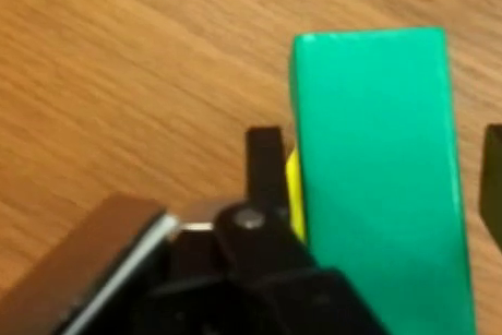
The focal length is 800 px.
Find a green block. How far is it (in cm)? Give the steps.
Position in the image: (369, 76)
Endpoints: (304, 200), (459, 185)
Size in the image = sqrt((459 - 304)^2 + (200 - 185)^2) = 156 px
Actual size: about 3.0 cm
Depth = focal length * actual size / size in the image = 800 * 3.0 / 156 = 15.4 cm
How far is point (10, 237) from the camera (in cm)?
22.8
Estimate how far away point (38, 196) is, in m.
0.23
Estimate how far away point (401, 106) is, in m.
0.15
